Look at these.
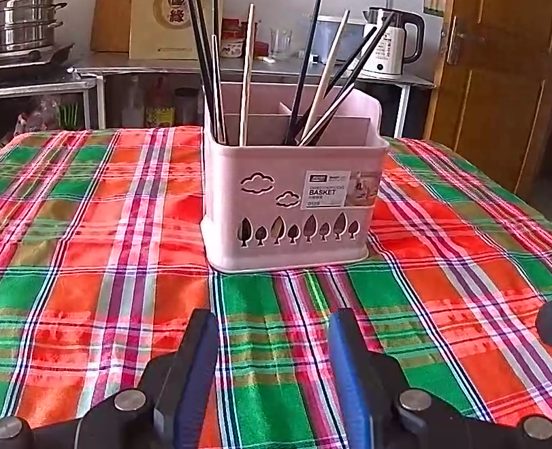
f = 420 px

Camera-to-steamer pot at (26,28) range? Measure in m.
around 1.08 metres

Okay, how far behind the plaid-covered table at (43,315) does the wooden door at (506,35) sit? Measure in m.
around 1.07 metres

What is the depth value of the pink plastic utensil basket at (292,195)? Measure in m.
around 0.33 metres

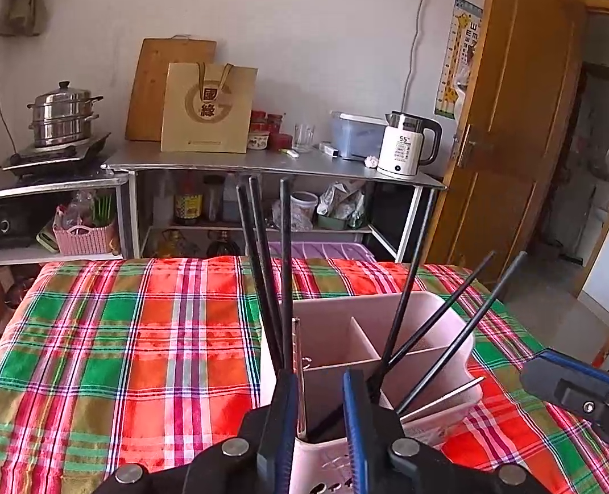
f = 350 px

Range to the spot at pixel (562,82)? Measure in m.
around 1.24 metres

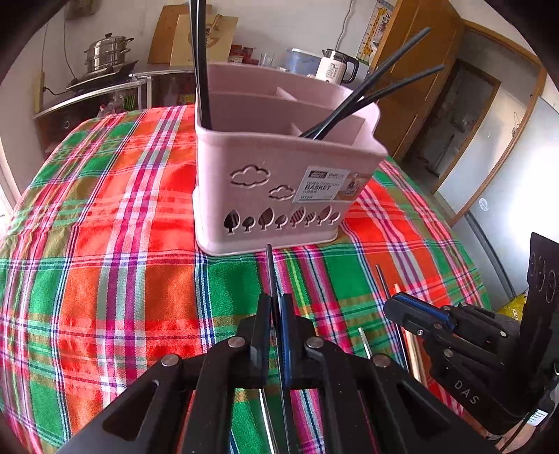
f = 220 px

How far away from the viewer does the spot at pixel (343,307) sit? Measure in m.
around 0.18 metres

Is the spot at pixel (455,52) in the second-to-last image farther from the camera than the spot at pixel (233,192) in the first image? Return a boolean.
true

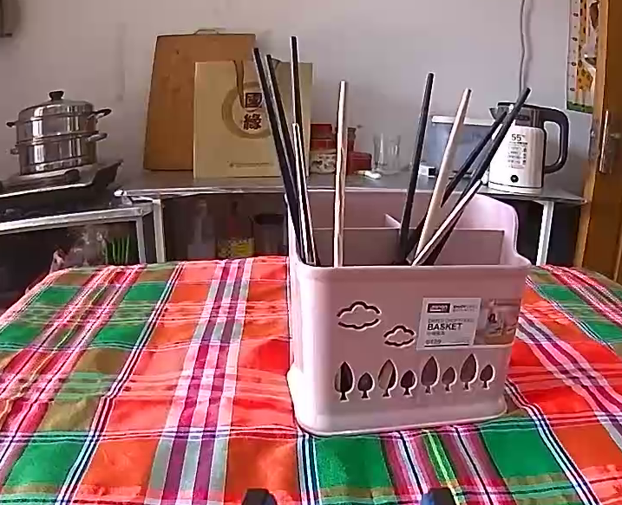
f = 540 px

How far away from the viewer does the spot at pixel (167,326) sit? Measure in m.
around 0.49 metres

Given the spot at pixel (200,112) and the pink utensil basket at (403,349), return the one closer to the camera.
the pink utensil basket at (403,349)

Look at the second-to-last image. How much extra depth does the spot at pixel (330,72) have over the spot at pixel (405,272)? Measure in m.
around 0.60 metres

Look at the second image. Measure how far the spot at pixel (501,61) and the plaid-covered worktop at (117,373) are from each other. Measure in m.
around 1.52 metres

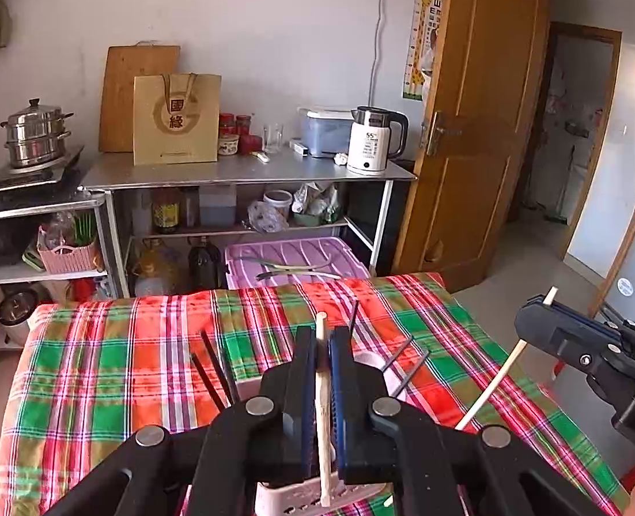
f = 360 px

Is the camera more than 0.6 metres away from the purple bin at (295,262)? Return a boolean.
true

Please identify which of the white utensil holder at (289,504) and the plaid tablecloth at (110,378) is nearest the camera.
the white utensil holder

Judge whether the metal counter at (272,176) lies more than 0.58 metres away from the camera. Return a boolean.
true

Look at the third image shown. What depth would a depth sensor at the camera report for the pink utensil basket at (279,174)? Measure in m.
around 0.13 metres

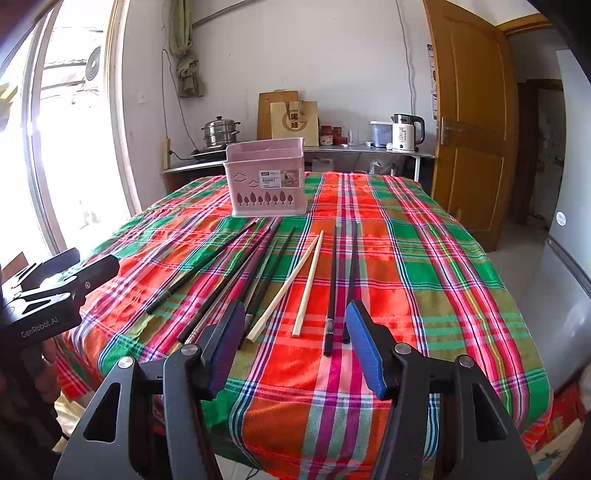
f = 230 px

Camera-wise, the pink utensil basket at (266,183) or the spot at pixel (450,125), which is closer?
the pink utensil basket at (266,183)

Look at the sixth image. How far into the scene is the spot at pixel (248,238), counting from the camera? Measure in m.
around 0.35 metres

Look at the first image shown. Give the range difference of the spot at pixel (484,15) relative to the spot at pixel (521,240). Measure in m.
around 0.83 metres

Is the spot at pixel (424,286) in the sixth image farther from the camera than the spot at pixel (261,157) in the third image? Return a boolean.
true

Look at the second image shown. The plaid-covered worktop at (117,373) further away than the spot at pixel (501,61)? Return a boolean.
false

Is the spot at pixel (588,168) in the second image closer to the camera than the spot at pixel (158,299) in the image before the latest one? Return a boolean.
false

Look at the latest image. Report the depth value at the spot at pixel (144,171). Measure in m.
around 1.24 metres

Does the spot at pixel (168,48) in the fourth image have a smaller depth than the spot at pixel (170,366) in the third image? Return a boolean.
false

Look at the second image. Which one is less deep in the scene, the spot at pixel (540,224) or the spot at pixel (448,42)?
the spot at pixel (448,42)

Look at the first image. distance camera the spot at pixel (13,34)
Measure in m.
around 1.07 metres

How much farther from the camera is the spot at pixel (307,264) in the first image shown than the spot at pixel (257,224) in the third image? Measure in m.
0.19 metres

